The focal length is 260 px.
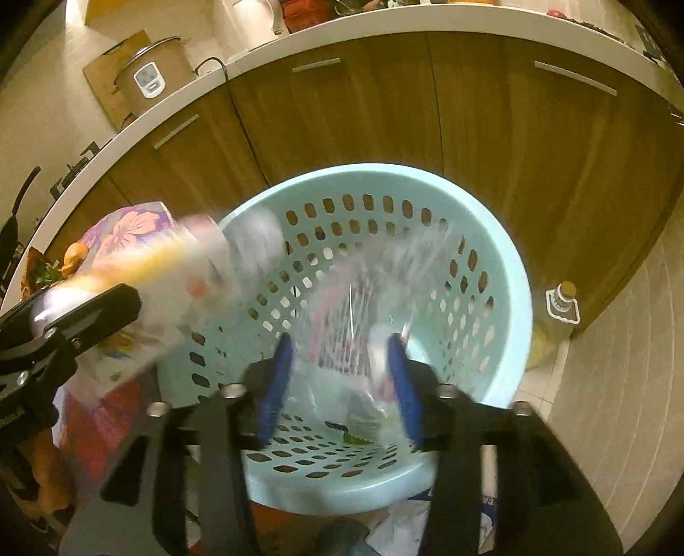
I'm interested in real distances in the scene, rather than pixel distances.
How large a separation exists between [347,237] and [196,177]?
0.539m

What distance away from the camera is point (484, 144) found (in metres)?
0.386

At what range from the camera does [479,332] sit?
0.551 ft

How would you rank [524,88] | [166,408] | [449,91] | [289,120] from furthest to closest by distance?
[289,120]
[449,91]
[524,88]
[166,408]

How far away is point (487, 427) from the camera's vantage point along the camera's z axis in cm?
6.2

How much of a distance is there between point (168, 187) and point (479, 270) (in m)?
0.687

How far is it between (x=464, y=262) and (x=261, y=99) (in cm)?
70.9

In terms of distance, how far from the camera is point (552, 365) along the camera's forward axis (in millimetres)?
439

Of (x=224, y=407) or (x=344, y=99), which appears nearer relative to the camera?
(x=224, y=407)

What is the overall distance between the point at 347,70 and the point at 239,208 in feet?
1.322

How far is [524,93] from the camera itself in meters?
0.257

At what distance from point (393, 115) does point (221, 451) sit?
0.565m

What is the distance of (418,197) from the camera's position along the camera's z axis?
0.212 metres

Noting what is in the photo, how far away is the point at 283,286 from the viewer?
304 millimetres

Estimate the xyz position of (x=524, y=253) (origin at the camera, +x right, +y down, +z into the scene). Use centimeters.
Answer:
(42.5, -5.7, 50.6)

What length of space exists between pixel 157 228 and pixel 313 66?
0.479m

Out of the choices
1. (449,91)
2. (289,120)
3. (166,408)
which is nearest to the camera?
(166,408)

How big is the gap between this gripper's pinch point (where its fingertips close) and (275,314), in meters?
0.198

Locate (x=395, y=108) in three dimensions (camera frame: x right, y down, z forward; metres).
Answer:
(0.106, -0.336, 0.436)

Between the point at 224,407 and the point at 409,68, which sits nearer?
the point at 224,407

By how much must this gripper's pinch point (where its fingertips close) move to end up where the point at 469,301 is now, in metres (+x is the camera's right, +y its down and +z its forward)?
(0.102, -0.018, 0.067)

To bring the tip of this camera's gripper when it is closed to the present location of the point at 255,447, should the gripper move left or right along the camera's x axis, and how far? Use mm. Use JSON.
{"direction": "left", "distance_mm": 26}

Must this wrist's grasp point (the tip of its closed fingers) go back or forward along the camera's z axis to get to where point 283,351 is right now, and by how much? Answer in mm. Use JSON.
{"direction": "back", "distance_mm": 21}

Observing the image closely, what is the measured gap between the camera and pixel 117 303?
86 millimetres

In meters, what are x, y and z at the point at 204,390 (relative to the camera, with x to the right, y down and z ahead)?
(-0.108, 0.088, 0.174)

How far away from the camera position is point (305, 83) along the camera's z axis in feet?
1.603
